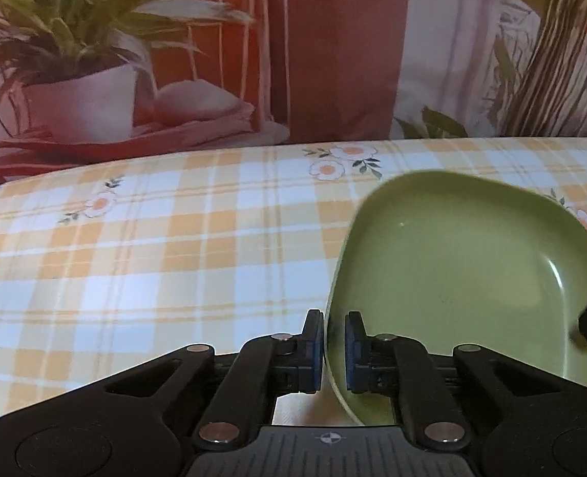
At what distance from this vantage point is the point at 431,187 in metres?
0.199

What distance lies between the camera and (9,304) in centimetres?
21.9

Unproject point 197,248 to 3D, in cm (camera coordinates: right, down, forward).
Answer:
(-6.2, 0.6, 24.4)

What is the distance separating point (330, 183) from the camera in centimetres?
27.7

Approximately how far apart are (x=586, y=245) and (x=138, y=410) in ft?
0.684

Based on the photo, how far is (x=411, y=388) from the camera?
75mm

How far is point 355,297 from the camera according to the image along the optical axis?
6.87 inches

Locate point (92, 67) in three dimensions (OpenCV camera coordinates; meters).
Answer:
(-0.199, -0.161, 0.307)

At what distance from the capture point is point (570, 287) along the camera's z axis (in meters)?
0.163

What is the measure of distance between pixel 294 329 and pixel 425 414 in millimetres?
144

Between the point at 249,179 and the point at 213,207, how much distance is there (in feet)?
0.120

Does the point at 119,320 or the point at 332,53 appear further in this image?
the point at 332,53

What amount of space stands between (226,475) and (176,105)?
0.362 m

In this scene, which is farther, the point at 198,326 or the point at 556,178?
the point at 556,178

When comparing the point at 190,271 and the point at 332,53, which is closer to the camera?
the point at 190,271

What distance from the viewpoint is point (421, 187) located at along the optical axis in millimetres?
199

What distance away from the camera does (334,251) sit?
236mm

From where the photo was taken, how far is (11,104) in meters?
0.324

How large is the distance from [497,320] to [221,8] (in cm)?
30.8

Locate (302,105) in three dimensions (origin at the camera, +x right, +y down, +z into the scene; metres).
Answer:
(0.008, -0.133, 0.369)

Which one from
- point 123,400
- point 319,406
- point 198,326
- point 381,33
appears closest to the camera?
point 123,400

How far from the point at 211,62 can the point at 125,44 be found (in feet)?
0.282

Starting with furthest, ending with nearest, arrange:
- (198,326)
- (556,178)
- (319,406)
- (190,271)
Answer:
(556,178)
(190,271)
(198,326)
(319,406)
